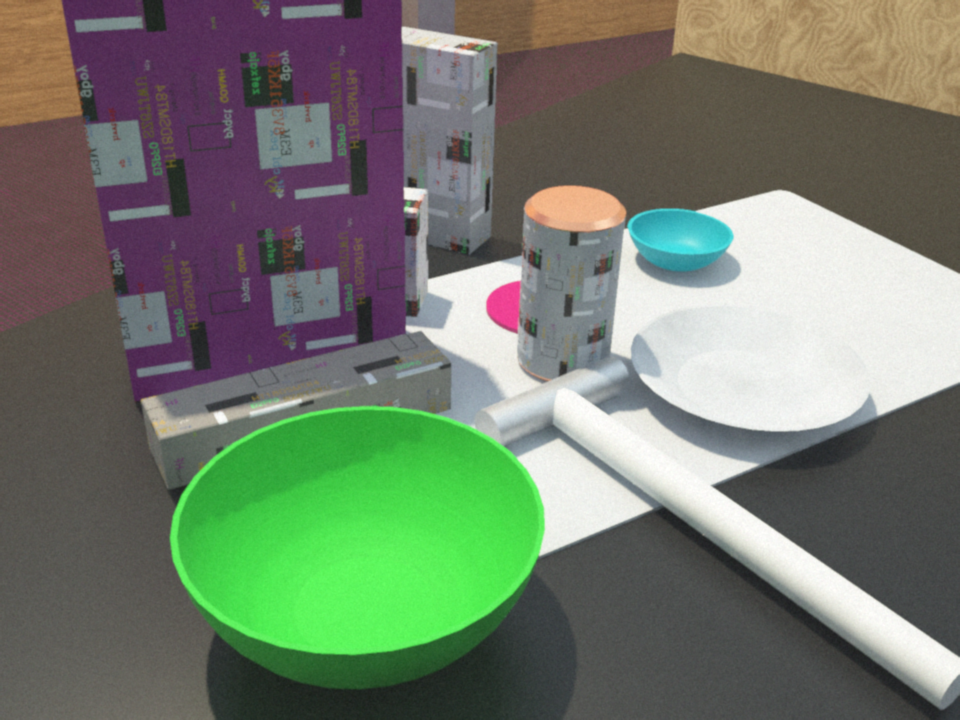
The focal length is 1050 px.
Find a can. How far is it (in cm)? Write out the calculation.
Pixel: (568, 279)
Edges: (566, 373), (576, 186)
Size in pixels = sqrt((576 - 566)**2 + (373 - 186)**2) = 187 px
Actual size ~ 12.5 cm
Depth = focal length * actual size / size in pixels = 1050 * 12.5 / 187 = 70.2 cm
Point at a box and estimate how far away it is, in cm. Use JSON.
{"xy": [291, 393], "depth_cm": 63.7}
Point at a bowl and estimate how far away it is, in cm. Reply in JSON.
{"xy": [358, 544], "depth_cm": 57.2}
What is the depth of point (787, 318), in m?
0.764
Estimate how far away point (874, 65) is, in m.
1.269
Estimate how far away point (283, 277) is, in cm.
68.1
